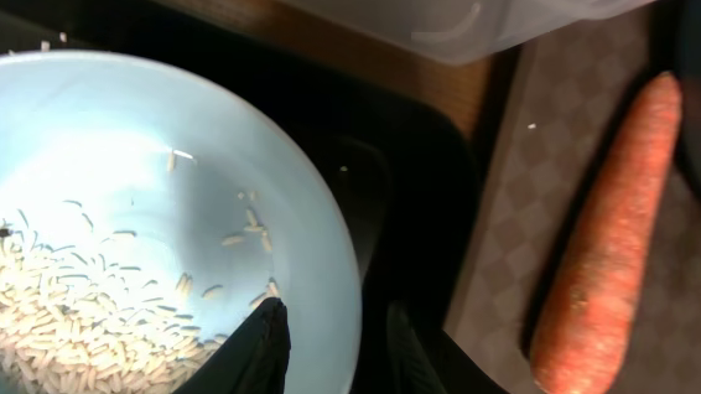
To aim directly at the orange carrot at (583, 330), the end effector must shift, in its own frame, down.
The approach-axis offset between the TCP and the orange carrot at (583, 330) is 3 centimetres.
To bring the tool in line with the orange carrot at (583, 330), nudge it right.
